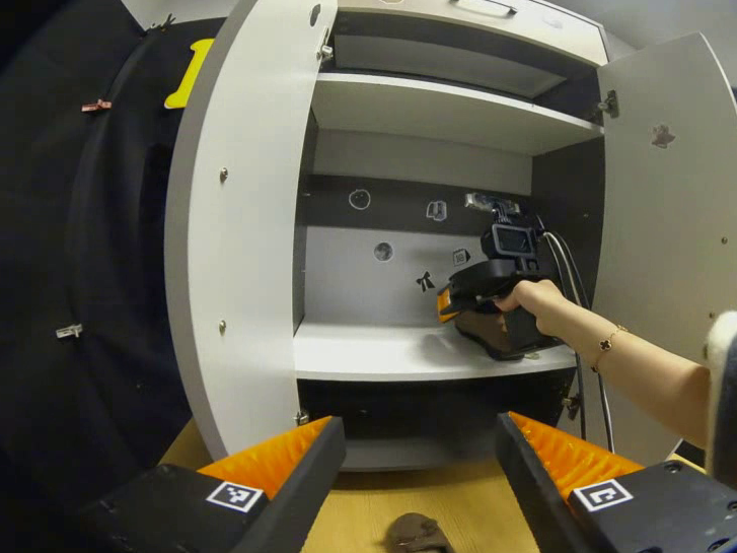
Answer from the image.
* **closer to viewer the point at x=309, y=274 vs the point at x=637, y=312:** The point at x=637, y=312.
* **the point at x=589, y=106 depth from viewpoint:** 0.423 meters.
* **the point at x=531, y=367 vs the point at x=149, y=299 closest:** The point at x=531, y=367.
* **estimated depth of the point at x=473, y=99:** 0.413 meters.
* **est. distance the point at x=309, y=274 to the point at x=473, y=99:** 0.500 meters.
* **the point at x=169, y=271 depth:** 0.149 meters.
